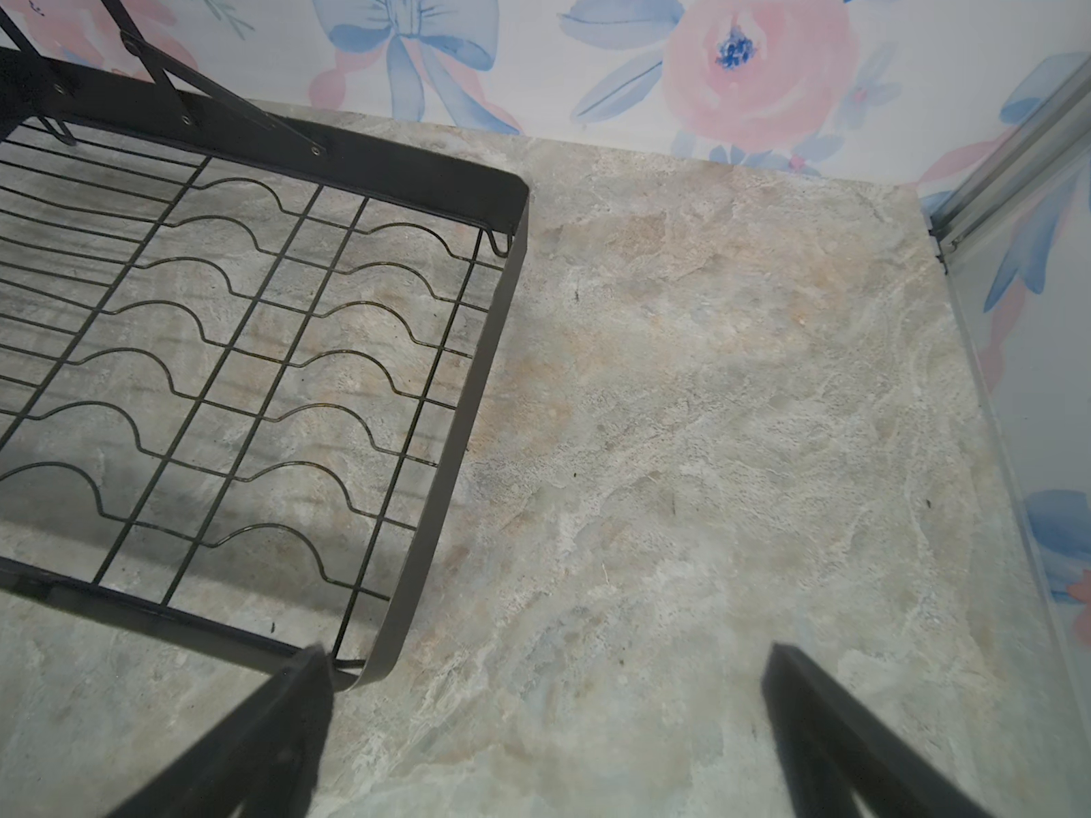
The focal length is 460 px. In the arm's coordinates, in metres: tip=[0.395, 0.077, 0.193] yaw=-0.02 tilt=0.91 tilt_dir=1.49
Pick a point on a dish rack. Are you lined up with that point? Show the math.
Dish rack: pixel (223, 285)
Going straight down, the gripper lands at: (521, 653)
Offset right in the image ≈ -0.210 m
Offset up in the image ≈ 0.218 m
Image right, in the arm's axes = (cos(yaw), sin(yaw)) = (cos(-0.02), sin(-0.02)) = (1.000, -0.020)
Image up, in the arm's axes = (-sin(yaw), cos(yaw)) = (0.020, 1.000)
Move = offset right × image right + offset up × image up = -0.210 × (1.000, -0.020) + 0.218 × (0.020, 1.000) = (-0.206, 0.222) m
Goal = tip + move = (0.395, 0.077) + (-0.206, 0.222) = (0.189, 0.299) m
Distance to move = √((-0.206)² + 0.222²) = 0.303 m
Lined up (within 0.02 m)? 0.303 ≥ 0.02, so no
